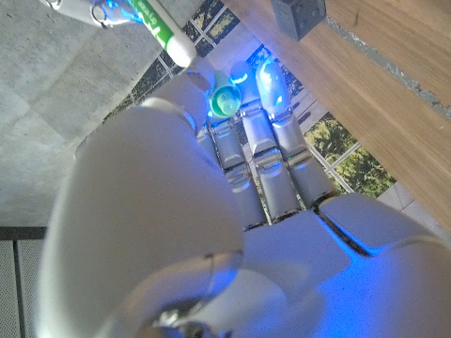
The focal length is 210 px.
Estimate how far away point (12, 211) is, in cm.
105.6
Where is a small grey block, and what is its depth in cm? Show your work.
Position in the image: (301, 14)
Opposite edges: (276, 20), (321, 20)
Span in the image = 321 − 276 = 45 px
Physical span ≈ 6.9 cm
Depth = focal length × physical span / span in the image = 210 × 6.9 / 45 = 32.2 cm
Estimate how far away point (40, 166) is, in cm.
96.9
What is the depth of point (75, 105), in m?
0.871
